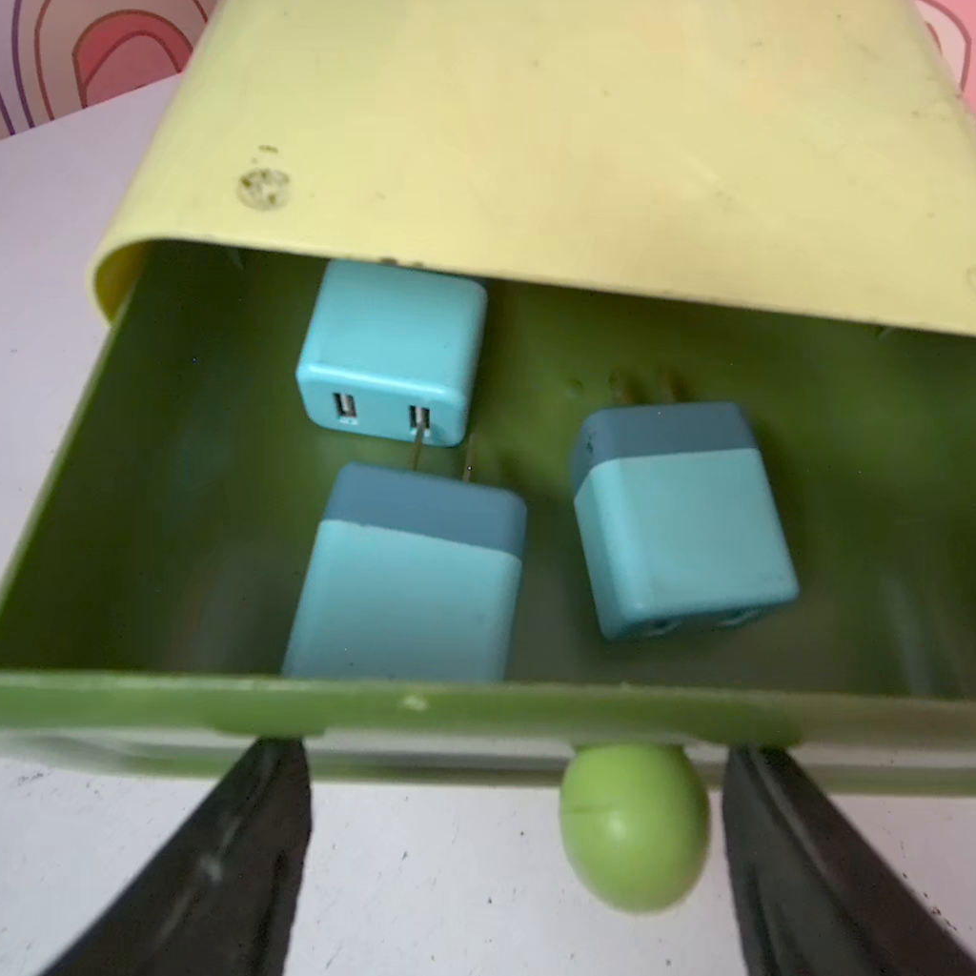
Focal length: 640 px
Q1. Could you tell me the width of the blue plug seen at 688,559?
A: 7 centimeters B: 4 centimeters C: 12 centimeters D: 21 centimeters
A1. B: 4 centimeters

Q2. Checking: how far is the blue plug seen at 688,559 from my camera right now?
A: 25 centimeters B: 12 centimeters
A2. B: 12 centimeters

